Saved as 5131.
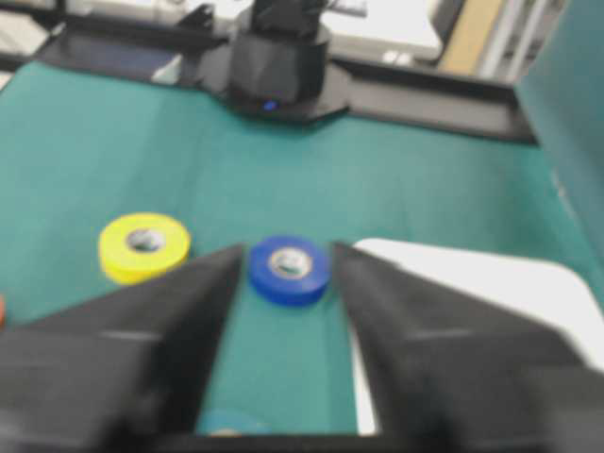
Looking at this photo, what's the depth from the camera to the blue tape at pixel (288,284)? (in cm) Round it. 51
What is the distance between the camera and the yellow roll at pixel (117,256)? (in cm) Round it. 50
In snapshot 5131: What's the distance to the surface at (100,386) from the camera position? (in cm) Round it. 8
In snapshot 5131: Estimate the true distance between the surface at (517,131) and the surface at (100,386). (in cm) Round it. 84
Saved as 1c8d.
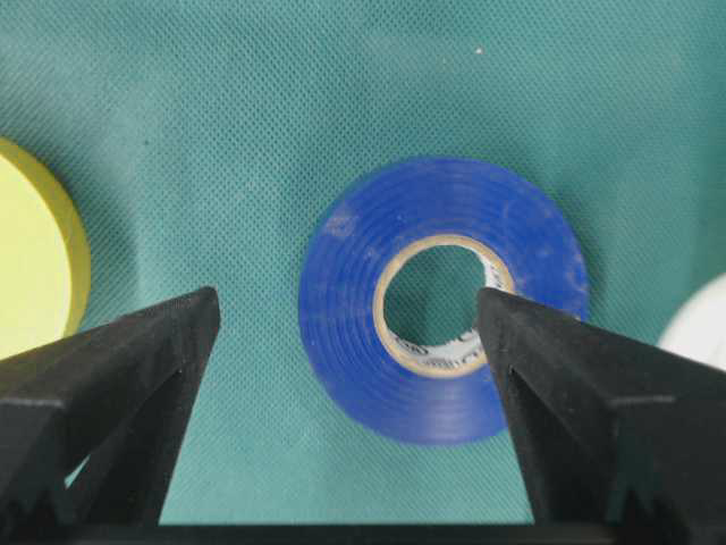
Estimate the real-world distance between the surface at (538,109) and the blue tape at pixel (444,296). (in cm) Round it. 5
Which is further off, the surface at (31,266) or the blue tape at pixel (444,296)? blue tape at pixel (444,296)
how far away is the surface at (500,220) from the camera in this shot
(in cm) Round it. 18
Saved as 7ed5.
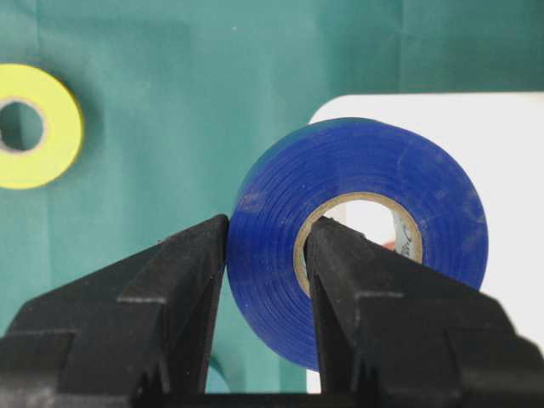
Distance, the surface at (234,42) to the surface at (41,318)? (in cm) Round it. 31
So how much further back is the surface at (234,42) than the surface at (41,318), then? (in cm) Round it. 29
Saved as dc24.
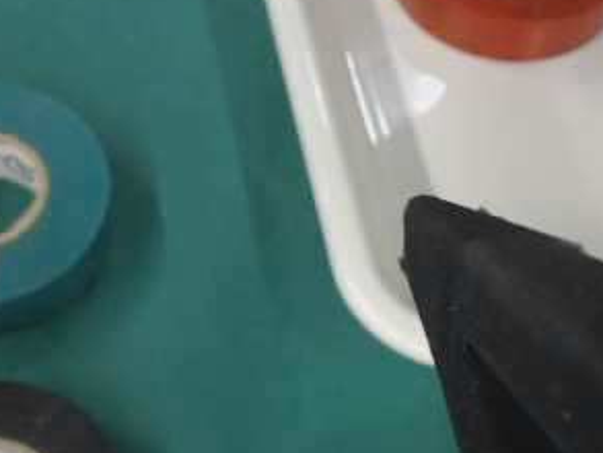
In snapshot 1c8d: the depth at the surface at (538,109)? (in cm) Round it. 19
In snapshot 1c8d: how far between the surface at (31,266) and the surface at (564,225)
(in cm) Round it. 13
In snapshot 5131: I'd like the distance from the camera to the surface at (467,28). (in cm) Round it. 257
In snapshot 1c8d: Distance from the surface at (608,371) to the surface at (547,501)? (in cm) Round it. 3
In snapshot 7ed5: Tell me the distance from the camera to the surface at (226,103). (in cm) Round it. 38
